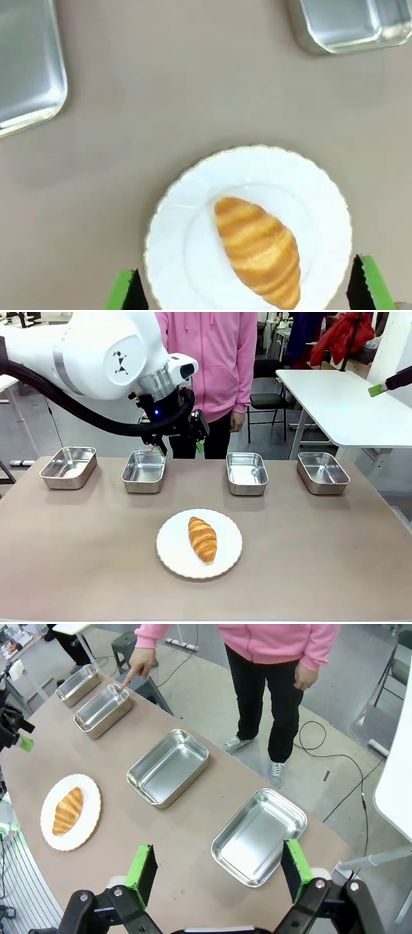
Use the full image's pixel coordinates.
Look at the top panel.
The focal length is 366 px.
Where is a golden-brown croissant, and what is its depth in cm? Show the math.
Position in the image: (259, 251)
Endpoints: (231, 264), (294, 237)
Span in the image = √((294 - 231)² + (264 - 237)²) = 69 px
Actual span ≈ 6.8 cm
Depth = focal length · actual span / span in the image = 366 · 6.8 / 69 = 36.1 cm
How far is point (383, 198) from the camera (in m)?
0.402
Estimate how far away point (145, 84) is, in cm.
34.2
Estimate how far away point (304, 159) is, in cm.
36.2
